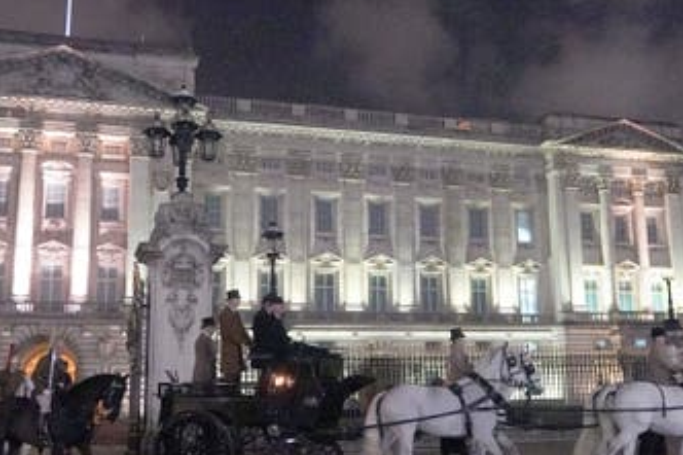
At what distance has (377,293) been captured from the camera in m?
44.9

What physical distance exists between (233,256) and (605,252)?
20.4 m

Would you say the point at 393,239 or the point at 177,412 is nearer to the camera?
the point at 177,412

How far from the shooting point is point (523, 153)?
48451 millimetres

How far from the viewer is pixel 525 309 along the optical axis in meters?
46.9

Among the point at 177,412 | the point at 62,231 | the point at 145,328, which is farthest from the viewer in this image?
the point at 62,231

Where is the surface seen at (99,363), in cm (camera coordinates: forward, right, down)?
(3715, -1004, 565)

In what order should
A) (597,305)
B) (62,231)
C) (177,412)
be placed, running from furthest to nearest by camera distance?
1. (597,305)
2. (62,231)
3. (177,412)

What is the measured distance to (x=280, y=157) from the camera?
146ft

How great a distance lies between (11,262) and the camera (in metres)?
38.7

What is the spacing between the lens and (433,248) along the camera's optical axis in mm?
46173

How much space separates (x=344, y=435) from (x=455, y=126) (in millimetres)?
38990

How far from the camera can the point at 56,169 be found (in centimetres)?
4019

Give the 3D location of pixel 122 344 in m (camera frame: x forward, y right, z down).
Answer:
(38.07, -9.34, 5.01)

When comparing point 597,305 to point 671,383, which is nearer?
point 671,383

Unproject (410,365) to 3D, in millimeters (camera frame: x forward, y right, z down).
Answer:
(27263, 2175, 4306)

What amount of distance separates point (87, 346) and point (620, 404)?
30521 millimetres

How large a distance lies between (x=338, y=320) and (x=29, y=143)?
53.9 feet

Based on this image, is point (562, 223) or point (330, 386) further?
point (562, 223)

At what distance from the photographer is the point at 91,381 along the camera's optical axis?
33.8 ft

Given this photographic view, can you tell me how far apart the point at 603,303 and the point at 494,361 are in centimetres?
3836

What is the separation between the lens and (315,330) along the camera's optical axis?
42843mm

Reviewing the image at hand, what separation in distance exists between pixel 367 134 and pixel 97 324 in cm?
1691
